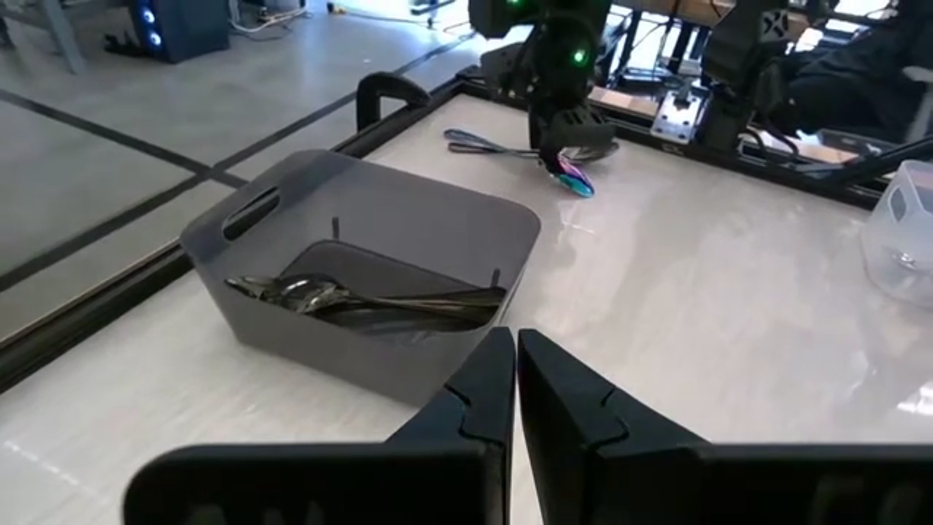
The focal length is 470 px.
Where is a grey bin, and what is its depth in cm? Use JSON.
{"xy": [352, 219], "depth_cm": 38.8}
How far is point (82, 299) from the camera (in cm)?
31.2
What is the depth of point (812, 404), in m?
0.333
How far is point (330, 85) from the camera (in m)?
2.645
